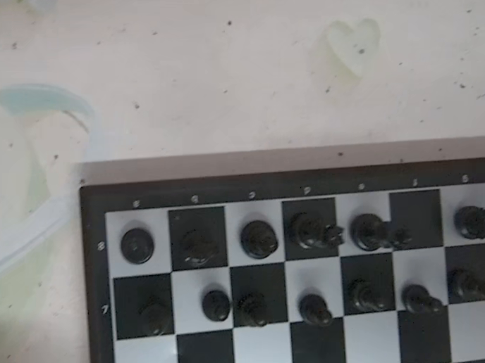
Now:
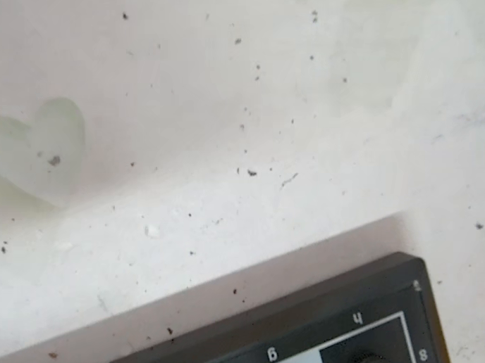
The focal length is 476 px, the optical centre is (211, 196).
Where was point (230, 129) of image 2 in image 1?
[455, 59]
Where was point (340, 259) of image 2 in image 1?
out of view
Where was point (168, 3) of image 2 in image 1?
out of view
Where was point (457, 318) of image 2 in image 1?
out of view
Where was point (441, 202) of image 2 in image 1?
out of view
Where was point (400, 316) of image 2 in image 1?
out of view
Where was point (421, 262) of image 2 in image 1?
out of view
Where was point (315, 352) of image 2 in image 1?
out of view
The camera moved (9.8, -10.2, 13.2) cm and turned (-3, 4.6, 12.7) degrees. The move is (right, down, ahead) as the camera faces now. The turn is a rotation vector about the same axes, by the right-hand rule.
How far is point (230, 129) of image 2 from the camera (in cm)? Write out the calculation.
Match in image 1: (455, 59)
Lens distortion: small, but non-square pixels can throw off triangulation
Depth by eye ≈ 17.0 cm
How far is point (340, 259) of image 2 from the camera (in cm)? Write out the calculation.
Match in image 1: out of view, so can't triangulate
Depth by eye ≈ 17.8 cm
